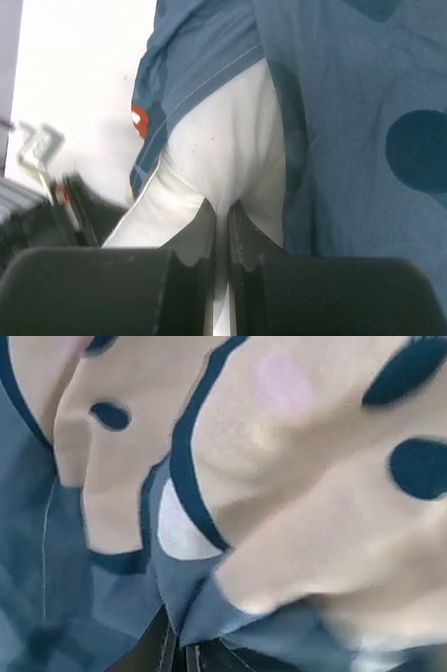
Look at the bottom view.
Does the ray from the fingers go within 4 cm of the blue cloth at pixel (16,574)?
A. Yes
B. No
B.

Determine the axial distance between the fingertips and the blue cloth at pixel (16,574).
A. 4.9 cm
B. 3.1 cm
B.

